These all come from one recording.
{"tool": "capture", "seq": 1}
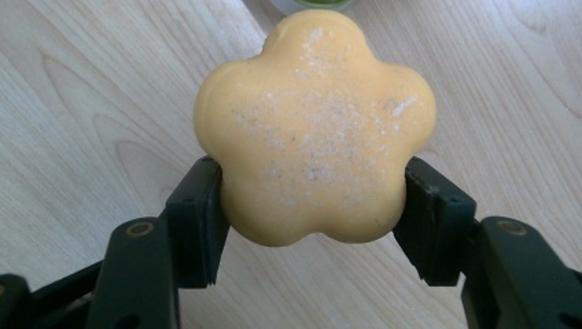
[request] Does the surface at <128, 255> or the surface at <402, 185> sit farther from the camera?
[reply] In terms of distance to the camera, between the surface at <128, 255> and the surface at <402, 185> the larger belongs to the surface at <402, 185>.
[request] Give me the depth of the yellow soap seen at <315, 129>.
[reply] The camera sees the yellow soap seen at <315, 129> at a depth of 6.9 centimeters.
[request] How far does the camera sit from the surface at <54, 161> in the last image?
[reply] From where the picture was taken, the surface at <54, 161> in the last image is about 13.7 centimeters away.
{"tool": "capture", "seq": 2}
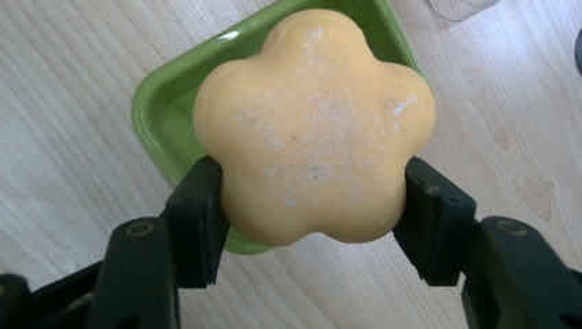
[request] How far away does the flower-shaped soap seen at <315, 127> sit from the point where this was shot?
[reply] Measured from the camera, the flower-shaped soap seen at <315, 127> is 7.0 centimeters away.
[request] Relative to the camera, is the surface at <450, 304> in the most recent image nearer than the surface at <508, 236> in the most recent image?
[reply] No
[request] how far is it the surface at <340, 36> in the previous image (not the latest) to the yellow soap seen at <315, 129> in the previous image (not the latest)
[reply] The segment joining the surface at <340, 36> in the previous image (not the latest) and the yellow soap seen at <315, 129> in the previous image (not the latest) has a length of 2.2 centimeters.
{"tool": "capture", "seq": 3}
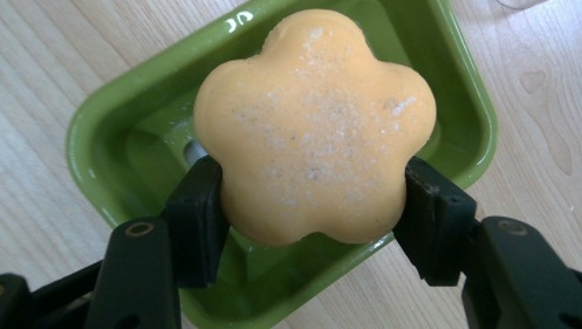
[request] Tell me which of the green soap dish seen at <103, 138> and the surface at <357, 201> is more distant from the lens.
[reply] Comparing how far the green soap dish seen at <103, 138> and the surface at <357, 201> are from the camera, the farther is the green soap dish seen at <103, 138>.
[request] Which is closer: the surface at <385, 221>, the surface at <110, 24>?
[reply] Between the surface at <385, 221> and the surface at <110, 24>, the one more in the foreground is the surface at <385, 221>.
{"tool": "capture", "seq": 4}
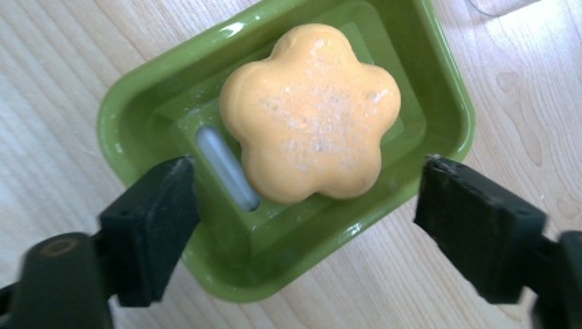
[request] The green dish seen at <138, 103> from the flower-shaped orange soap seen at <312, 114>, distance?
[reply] The flower-shaped orange soap seen at <312, 114> lies at a distance from the green dish seen at <138, 103> of about 5.7 centimeters.
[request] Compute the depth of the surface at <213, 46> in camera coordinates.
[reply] Along the camera's viewing axis, the surface at <213, 46> is 9.3 centimeters out.
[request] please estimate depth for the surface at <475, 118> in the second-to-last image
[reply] The surface at <475, 118> in the second-to-last image has a depth from the camera of 9.8 centimeters.
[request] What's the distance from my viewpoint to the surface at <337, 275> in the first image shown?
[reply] The surface at <337, 275> in the first image shown sits 17.1 centimeters from the camera.
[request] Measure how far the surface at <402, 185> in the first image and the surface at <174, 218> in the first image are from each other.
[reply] The estimated distance from the surface at <174, 218> in the first image to the surface at <402, 185> in the first image is 5.7 centimeters.
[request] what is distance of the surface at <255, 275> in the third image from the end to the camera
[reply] Relative to the camera, the surface at <255, 275> in the third image from the end sits at a depth of 17.2 centimeters.
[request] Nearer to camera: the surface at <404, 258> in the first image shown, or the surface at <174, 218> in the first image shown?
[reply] In the comparison between the surface at <404, 258> in the first image shown and the surface at <174, 218> in the first image shown, the closer to the camera is the surface at <174, 218> in the first image shown.
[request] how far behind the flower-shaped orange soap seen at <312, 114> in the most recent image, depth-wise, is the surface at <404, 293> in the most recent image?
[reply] The surface at <404, 293> in the most recent image sits deeper in the scene than the flower-shaped orange soap seen at <312, 114> in the most recent image, by 9.1 centimeters.
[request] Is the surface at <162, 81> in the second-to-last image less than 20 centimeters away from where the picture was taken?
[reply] Yes
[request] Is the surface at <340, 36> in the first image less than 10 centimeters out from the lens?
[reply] Yes
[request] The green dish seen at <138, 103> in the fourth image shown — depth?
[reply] The camera depth at the green dish seen at <138, 103> in the fourth image shown is 9.4 centimeters.
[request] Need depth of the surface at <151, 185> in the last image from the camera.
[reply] From the look of it, the surface at <151, 185> in the last image is 7.1 centimeters from the camera.
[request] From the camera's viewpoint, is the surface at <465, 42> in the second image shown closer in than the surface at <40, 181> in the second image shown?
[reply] No
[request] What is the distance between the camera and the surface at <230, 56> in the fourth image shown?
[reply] From where the picture was taken, the surface at <230, 56> in the fourth image shown is about 10.5 centimeters away.
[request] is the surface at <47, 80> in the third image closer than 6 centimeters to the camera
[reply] No
